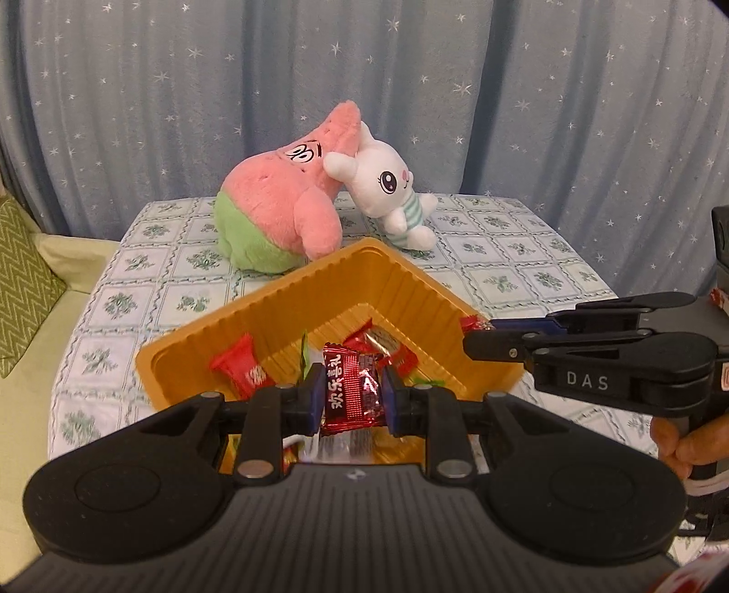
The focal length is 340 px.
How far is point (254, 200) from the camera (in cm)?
35.6
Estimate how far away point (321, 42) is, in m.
0.531
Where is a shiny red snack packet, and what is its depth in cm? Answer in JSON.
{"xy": [353, 404], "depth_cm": 14.3}
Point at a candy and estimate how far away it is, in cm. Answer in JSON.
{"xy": [370, 338], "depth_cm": 31.1}
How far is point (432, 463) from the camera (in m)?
0.062
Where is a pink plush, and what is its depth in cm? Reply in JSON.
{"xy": [284, 190], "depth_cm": 36.1}
